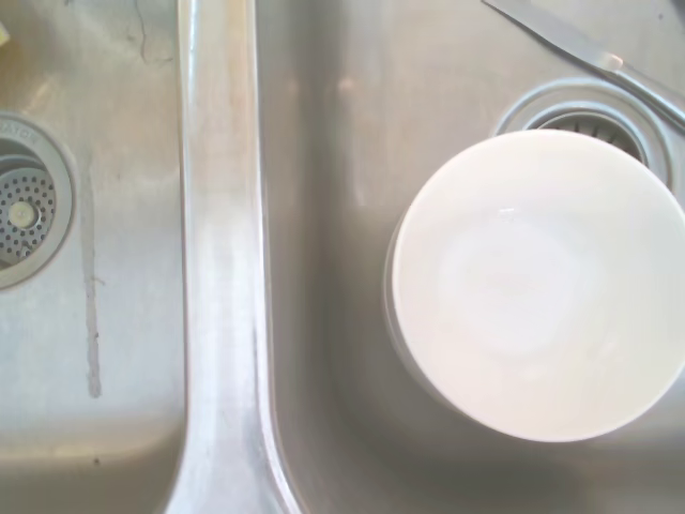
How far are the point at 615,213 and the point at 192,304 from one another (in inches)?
8.79

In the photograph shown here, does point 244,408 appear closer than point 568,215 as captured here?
Yes

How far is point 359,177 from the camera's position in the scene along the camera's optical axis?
446 mm

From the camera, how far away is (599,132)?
17.63 inches

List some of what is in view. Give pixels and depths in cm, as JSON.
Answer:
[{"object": "white bowl", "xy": [535, 283], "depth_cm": 33.8}]

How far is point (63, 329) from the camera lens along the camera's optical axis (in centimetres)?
44.2

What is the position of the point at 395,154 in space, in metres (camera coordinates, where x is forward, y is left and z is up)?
(0.447, -0.031, 0.074)

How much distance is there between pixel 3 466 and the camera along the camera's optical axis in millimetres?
424

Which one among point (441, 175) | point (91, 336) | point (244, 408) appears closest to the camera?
point (244, 408)

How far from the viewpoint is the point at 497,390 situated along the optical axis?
0.323 m

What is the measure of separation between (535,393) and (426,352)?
0.059 meters

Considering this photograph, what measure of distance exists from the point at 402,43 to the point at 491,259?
19.4 cm

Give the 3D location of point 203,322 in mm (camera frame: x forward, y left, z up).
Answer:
(221, 51, -21)

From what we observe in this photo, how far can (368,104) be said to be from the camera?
449 mm

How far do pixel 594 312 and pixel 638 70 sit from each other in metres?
0.210

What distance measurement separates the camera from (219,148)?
9.03 inches

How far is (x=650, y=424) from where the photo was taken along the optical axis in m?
0.433

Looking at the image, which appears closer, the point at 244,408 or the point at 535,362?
the point at 244,408
